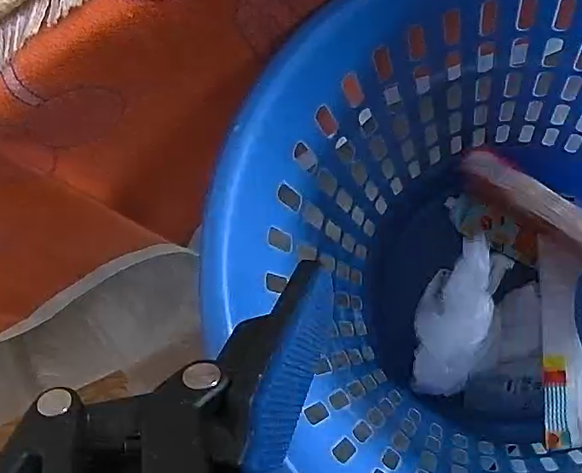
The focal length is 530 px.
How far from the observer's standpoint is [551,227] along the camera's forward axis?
0.320 meters

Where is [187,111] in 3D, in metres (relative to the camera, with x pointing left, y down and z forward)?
(0.040, -0.045, 0.193)

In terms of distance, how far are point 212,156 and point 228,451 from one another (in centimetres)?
17.3

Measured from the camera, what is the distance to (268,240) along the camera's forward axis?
0.200 meters

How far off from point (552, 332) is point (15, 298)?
336 mm

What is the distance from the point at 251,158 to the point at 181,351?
30.2 centimetres

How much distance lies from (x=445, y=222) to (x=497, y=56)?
0.172m

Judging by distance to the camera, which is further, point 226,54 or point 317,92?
point 317,92

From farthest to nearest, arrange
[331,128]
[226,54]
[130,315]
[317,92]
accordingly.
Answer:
[130,315] → [331,128] → [317,92] → [226,54]

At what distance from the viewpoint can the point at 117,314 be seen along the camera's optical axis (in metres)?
0.452

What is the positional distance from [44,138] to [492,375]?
0.295m

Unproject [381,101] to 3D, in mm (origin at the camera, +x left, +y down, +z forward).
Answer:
(-41, -63, 236)

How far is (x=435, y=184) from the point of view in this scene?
0.370 metres

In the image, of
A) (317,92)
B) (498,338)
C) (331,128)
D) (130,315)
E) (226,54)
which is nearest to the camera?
(226,54)

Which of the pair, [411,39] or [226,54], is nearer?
[226,54]

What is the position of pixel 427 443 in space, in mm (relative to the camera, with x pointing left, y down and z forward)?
(-66, 114, 264)

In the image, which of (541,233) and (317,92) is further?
(541,233)

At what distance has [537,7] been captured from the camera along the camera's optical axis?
192 millimetres

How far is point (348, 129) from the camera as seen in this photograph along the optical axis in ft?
0.767

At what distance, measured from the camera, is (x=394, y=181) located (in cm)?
32.7

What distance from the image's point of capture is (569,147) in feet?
1.002

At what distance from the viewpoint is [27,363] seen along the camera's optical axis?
19.25 inches

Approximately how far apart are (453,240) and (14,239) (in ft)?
0.979
